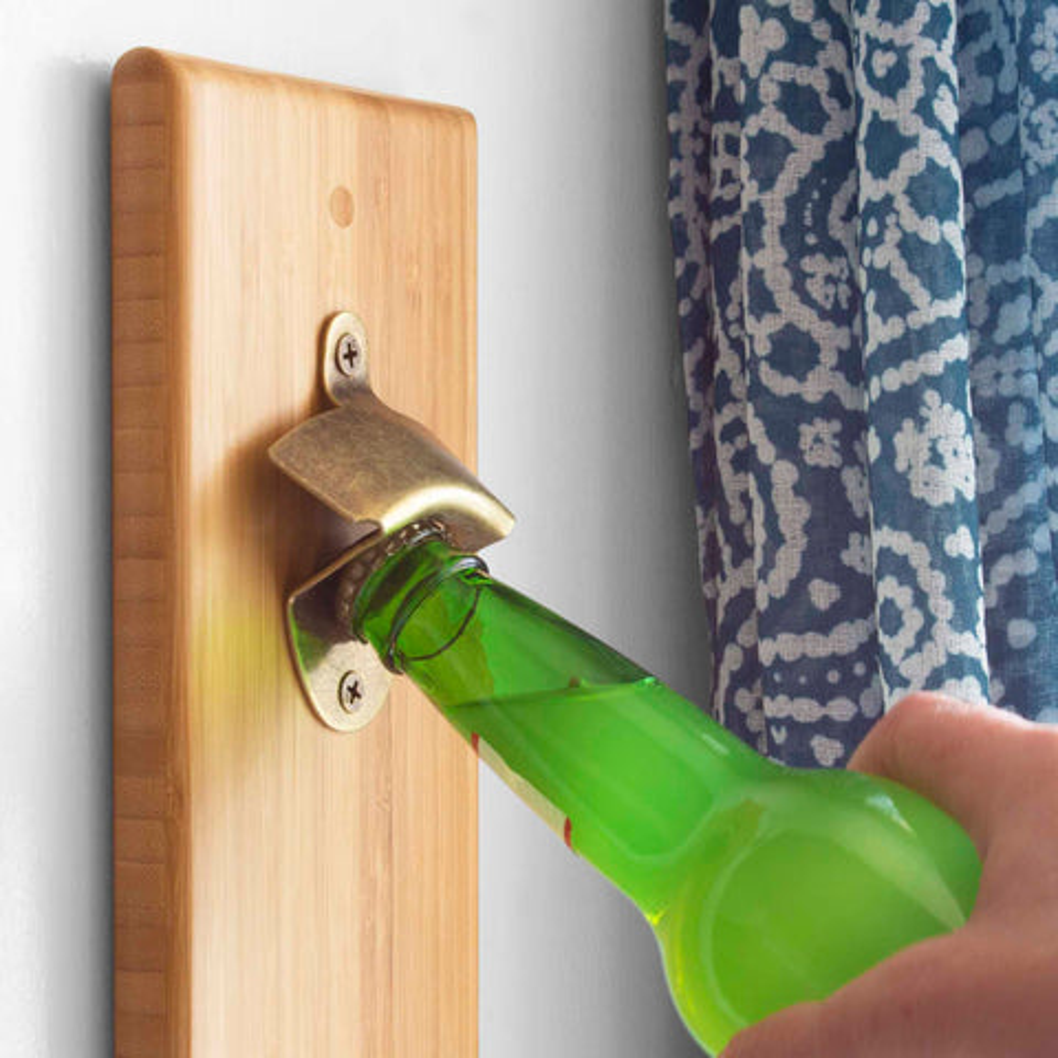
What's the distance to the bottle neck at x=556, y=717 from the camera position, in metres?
0.397 metres
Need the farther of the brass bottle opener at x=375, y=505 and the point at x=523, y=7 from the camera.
The point at x=523, y=7
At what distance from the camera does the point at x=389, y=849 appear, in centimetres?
45.6 centimetres
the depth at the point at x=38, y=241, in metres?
0.398 metres
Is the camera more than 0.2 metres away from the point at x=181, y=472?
Yes
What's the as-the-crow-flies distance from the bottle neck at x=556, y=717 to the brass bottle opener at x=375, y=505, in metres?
0.054 metres
